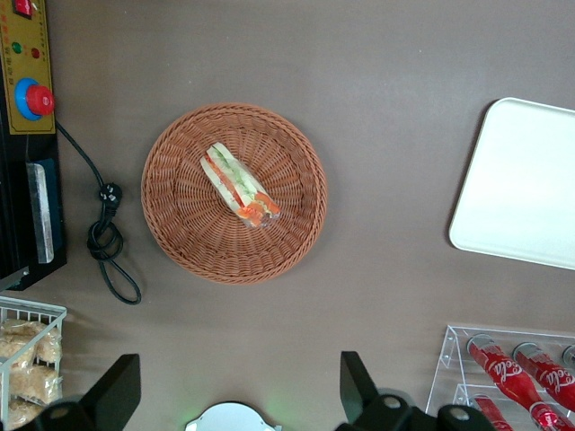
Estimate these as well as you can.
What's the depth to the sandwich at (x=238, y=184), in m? 0.494
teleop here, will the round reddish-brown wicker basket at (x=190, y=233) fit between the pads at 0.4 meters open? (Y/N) Y
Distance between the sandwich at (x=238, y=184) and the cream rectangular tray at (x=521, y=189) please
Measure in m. 0.490
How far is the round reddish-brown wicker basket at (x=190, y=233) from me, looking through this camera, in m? 0.603
